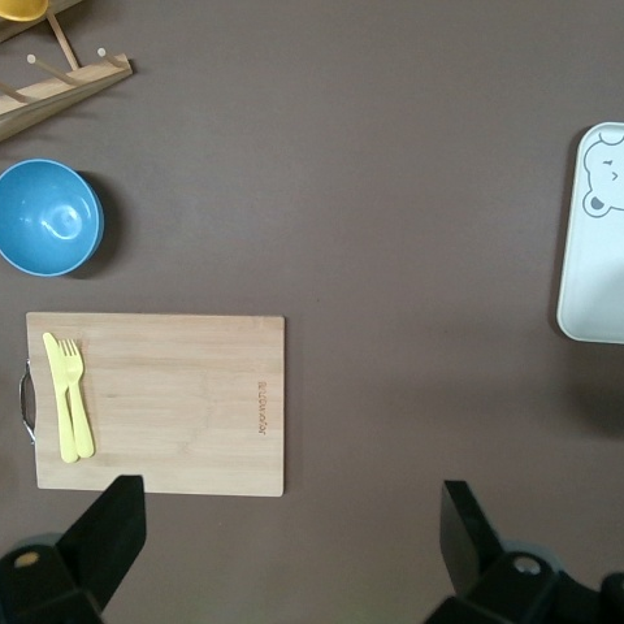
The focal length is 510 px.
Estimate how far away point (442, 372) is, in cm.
64.8
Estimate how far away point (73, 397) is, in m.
0.642
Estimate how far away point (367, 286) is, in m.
0.637
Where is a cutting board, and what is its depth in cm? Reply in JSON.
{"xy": [183, 389], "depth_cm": 64.5}
